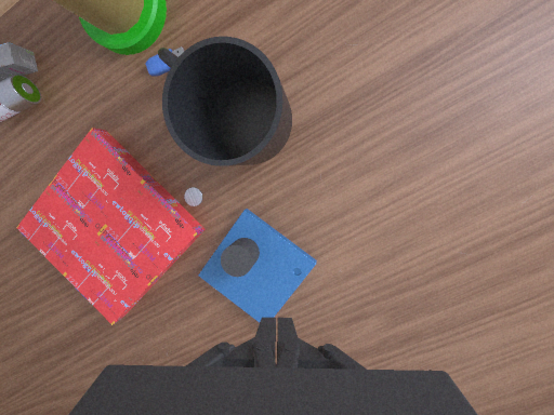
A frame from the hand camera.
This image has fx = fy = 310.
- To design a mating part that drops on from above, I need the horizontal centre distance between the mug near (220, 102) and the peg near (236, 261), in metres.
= 0.137
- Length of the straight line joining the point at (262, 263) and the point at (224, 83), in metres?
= 0.187
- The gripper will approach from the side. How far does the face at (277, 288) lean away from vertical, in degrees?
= 90
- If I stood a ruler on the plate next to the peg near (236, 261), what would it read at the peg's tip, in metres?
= 0.033
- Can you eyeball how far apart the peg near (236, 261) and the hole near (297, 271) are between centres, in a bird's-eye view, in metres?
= 0.059
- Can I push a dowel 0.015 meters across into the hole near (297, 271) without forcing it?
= no
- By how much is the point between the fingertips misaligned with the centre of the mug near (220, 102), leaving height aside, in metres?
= 0.137
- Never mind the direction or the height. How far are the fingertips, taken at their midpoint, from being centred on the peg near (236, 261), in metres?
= 0.062
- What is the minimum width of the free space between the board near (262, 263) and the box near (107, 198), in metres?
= 0.024
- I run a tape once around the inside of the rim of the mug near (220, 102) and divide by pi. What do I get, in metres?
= 0.086
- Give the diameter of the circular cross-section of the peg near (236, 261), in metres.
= 0.032
